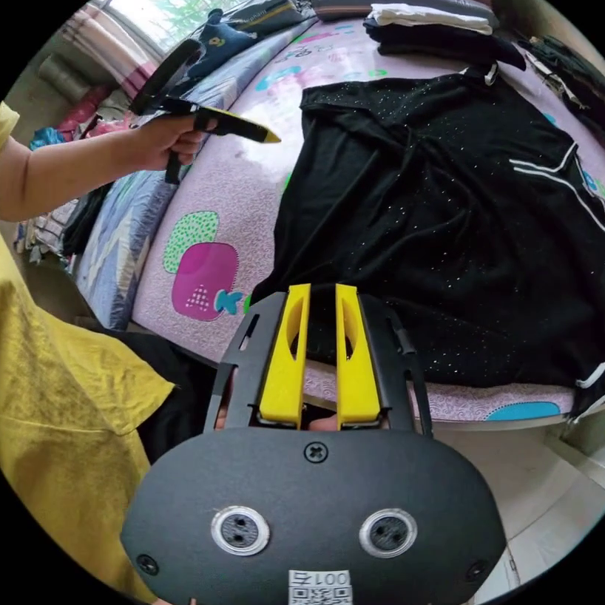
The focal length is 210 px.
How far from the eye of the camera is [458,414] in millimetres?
149

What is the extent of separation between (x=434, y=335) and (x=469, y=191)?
0.163 metres

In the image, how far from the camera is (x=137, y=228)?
31.9 cm

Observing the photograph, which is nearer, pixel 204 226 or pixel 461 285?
pixel 461 285

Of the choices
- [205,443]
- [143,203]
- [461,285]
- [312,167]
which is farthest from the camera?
[143,203]

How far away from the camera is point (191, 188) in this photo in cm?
34.6

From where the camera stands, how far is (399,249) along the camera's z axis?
17.7 cm

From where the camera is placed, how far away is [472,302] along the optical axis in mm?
152

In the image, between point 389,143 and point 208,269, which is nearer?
point 389,143

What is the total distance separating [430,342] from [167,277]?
15.27 inches

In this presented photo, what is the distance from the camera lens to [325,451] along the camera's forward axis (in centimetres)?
4.8

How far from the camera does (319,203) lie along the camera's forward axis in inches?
8.68

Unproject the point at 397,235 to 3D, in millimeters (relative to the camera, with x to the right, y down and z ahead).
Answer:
(94, -66, 185)

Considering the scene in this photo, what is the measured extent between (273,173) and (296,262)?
16.7cm

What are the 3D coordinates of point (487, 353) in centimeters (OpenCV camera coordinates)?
(17.0, 5.0, 14.2)

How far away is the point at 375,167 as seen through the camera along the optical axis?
0.202m

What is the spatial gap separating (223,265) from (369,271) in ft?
0.631

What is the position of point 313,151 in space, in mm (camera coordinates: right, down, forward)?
(14, -204, 235)

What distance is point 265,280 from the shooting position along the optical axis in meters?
0.226

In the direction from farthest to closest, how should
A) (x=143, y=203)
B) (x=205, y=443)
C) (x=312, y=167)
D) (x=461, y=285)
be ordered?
(x=143, y=203) > (x=312, y=167) > (x=461, y=285) > (x=205, y=443)

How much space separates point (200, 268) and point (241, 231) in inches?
3.37

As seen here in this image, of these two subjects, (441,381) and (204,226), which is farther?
(204,226)

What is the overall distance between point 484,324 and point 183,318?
1.221ft
